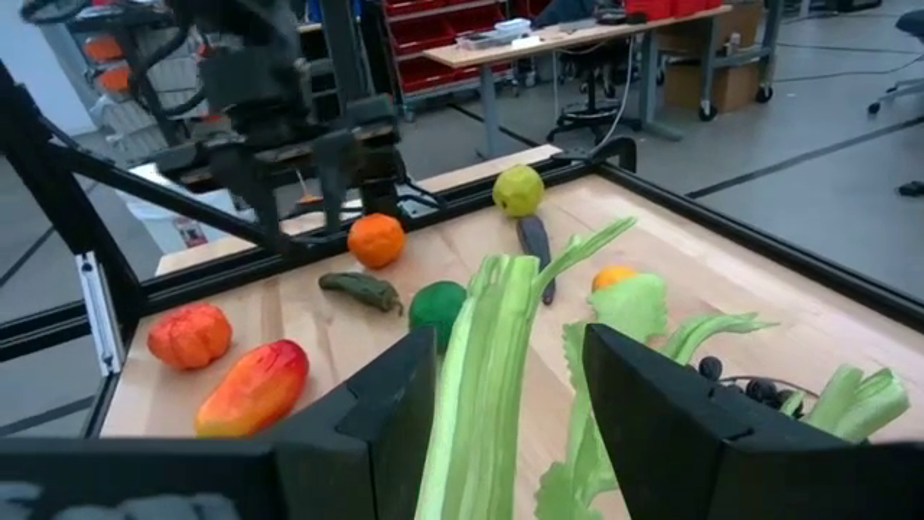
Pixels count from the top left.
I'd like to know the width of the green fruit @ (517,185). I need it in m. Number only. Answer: 0.067
